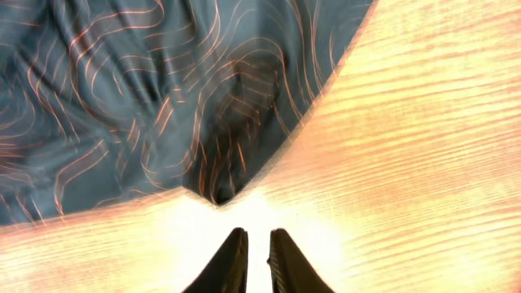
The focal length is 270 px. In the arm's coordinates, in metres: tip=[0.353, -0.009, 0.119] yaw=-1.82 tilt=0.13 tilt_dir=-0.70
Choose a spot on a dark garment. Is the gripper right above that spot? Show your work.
Dark garment: at (159, 89)
Where the gripper would land: (250, 139)
Error right in the image ≈ -0.069 m
Error up in the image ≈ 0.040 m
Image right, in the arm's axes = (cos(yaw), sin(yaw)) = (cos(-1.82), sin(-1.82)) = (-0.247, -0.969)
Image up, in the arm's axes = (-sin(yaw), cos(yaw)) = (0.969, -0.247)
Move = error right * image right + error up * image up = -0.069 * (-0.247, -0.969) + 0.040 * (0.969, -0.247) = (0.056, 0.057) m
New position = tip + move = (0.353, -0.009) + (0.056, 0.057) = (0.409, 0.048) m
Distance to move = sqrt(0.056^2 + 0.057^2) = 0.080 m
Lined up (within 0.02 m)? 0.080 >= 0.02, so no
